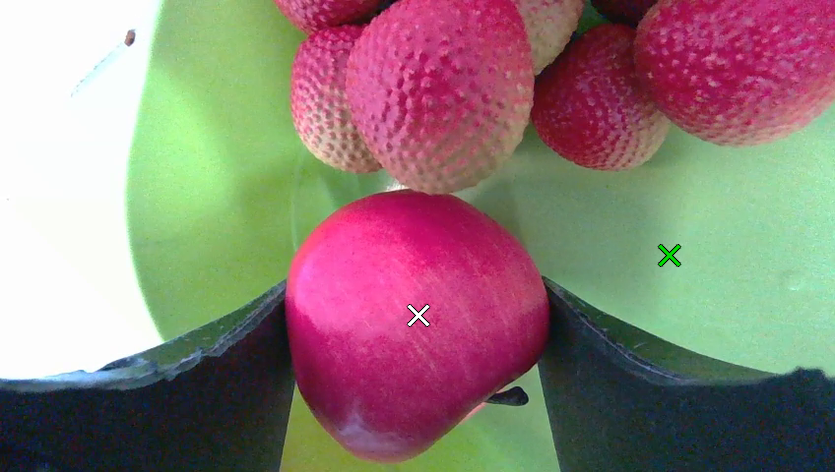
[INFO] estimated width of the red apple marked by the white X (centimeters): 6.6
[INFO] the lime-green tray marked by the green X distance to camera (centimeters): 13.1
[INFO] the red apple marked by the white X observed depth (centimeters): 9.2
